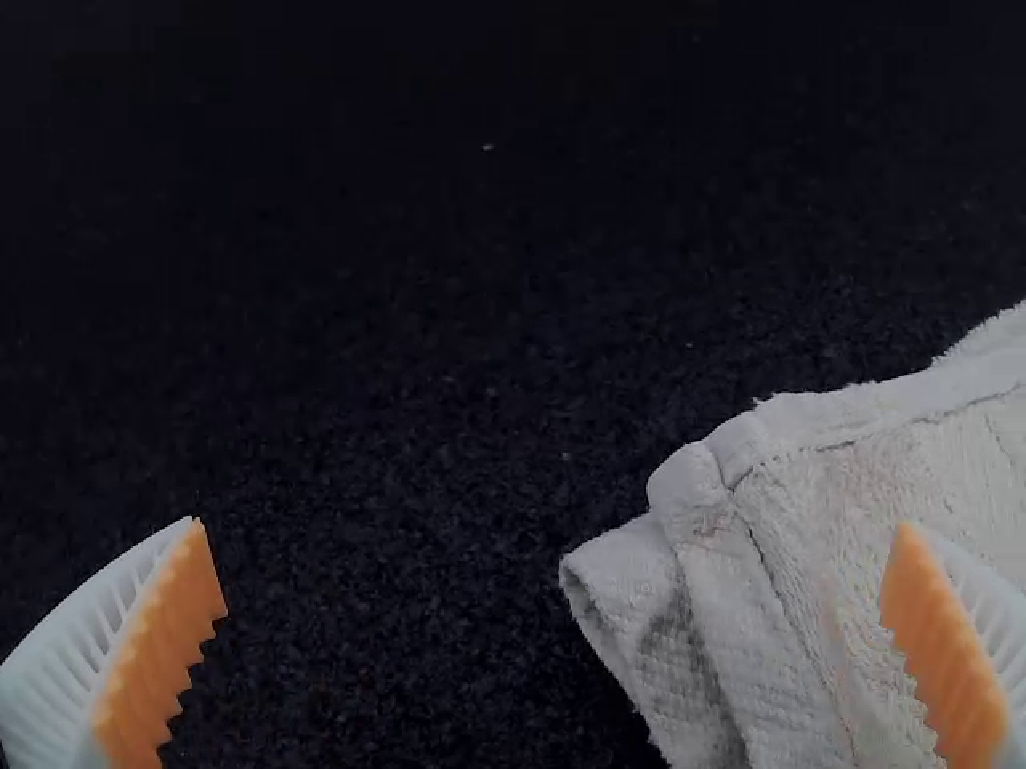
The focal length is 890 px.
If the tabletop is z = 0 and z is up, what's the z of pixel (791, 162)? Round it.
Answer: approx. 0 centimeters
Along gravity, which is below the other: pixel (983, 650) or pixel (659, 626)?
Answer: pixel (659, 626)
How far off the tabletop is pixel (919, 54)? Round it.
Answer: approx. 0 centimeters
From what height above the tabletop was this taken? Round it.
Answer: approx. 16 centimeters
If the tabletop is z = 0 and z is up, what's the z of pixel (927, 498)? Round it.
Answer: approx. 2 centimeters
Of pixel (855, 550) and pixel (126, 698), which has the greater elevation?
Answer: pixel (126, 698)
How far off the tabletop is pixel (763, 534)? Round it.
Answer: approx. 3 centimeters
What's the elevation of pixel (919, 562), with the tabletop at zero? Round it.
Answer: approx. 6 centimeters
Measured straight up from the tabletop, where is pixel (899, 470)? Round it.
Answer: approx. 2 centimeters
